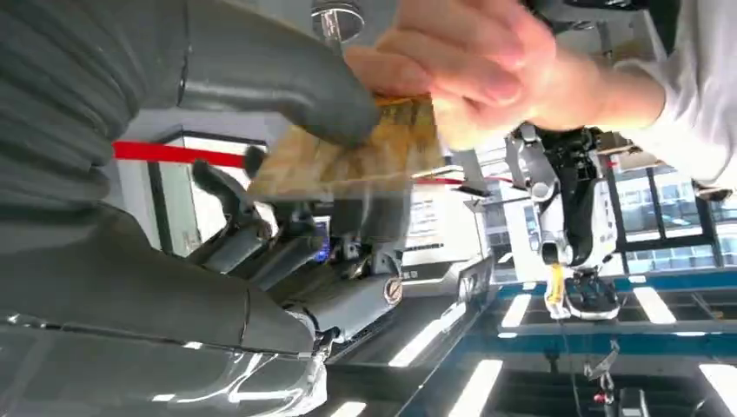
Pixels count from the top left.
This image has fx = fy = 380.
### Find out if the point at 593,145 is farther than 3 feet from the camera
A: Yes B: No
A

